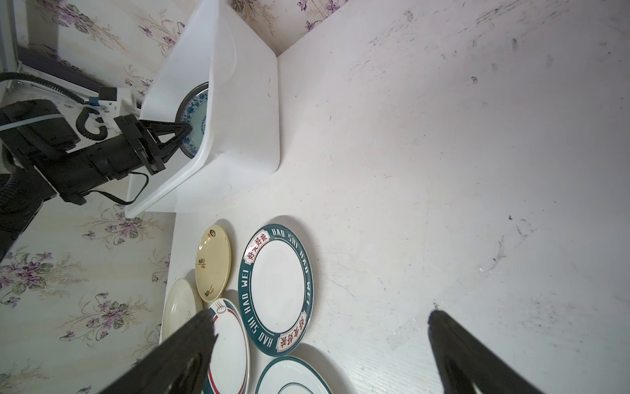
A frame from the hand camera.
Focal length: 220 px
Measured from the camera, the closer of the spot at pixel <398, 267> and the spot at pixel <299, 381> is the spot at pixel <398, 267>.
Measured from the camera, the spot at pixel <527, 256> is 18.3 cm away.
Between the spot at pixel <144, 318> and the spot at pixel <519, 272>, the one closer to the camera is the spot at pixel <519, 272>.
From the lens, the spot at pixel <221, 333> is about 43.7 cm away.
The distance from the spot at pixel <299, 381> to the spot at pixel <527, 256> is 29.7 cm.
